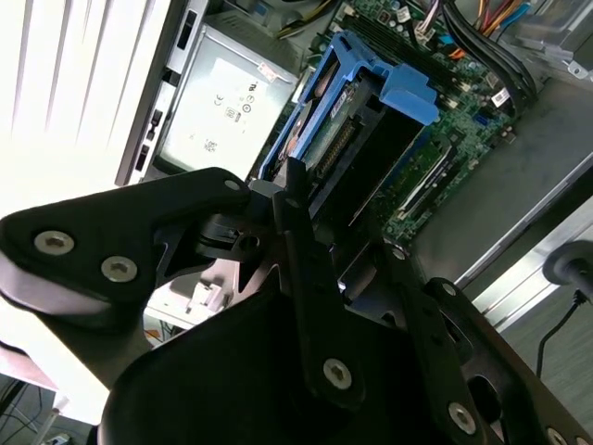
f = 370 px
Subtracting the depth of the disk located at (x=357, y=121) from that of the spot at pixel (x=217, y=82) gives sixteen centimetres.
The direct distance between the disk located at (x=357, y=121) and the spot at pixel (x=71, y=222) works out to nine centimetres.
The picture puts the spot at pixel (x=71, y=222) at a depth of seven centimetres.
The camera depth at the spot at pixel (x=412, y=225) is fifty-one centimetres.
Of the spot at pixel (x=460, y=75) and the spot at pixel (x=148, y=207), the one nearer the lens is the spot at pixel (x=148, y=207).
Of the spot at pixel (x=418, y=242) and the spot at pixel (x=232, y=102), the camera is closer to the spot at pixel (x=232, y=102).
The actual distance between the spot at pixel (x=418, y=242) and the spot at pixel (x=232, y=102) is close to thirty-three centimetres.
